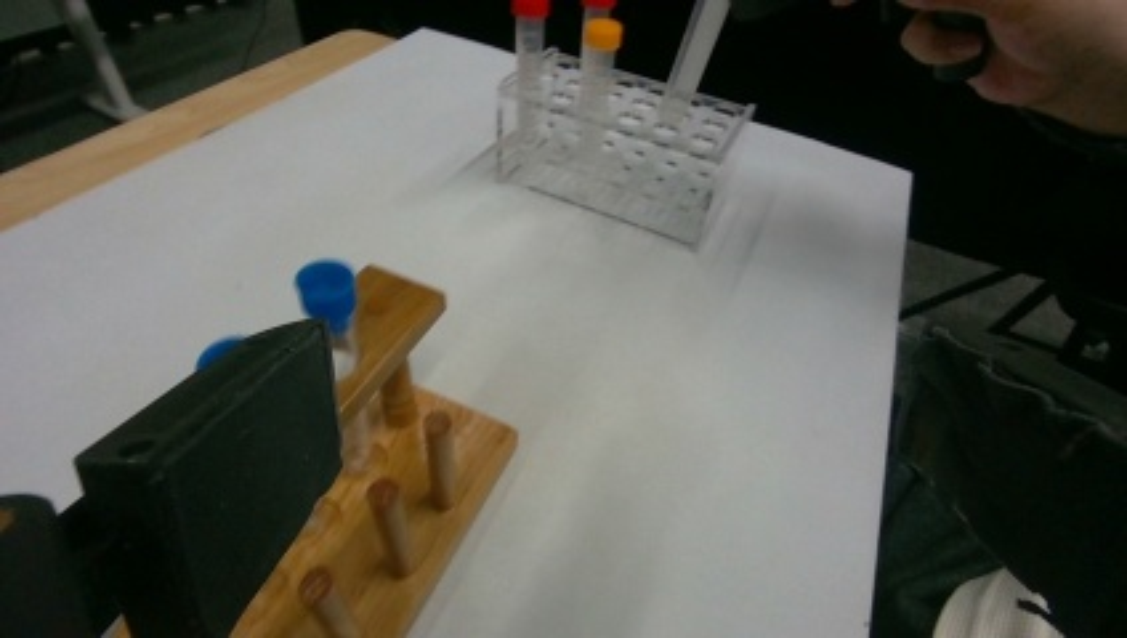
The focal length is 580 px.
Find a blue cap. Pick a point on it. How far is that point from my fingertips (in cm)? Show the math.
Where the fingertips would meet: at (612, 358), depth: about 11.4 cm
Blue cap: at (325, 283), depth: about 16.4 cm
Forward = object depth - fingertip depth = 16.4 - 11.4 = 5.0 cm
Right of the fingertips: about -7.7 cm
Down from the fingertips: about -1.8 cm
Total distance = sqrt(forward^2 + right^2 + down^2) = sqrt(5.0^2 + (-7.7)^2 + (-1.8)^2) = 9.4 cm
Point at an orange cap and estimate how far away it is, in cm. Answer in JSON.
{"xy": [604, 30], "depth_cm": 32.9}
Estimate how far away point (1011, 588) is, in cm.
26.8
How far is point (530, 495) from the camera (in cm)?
25.5
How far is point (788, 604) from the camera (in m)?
0.231
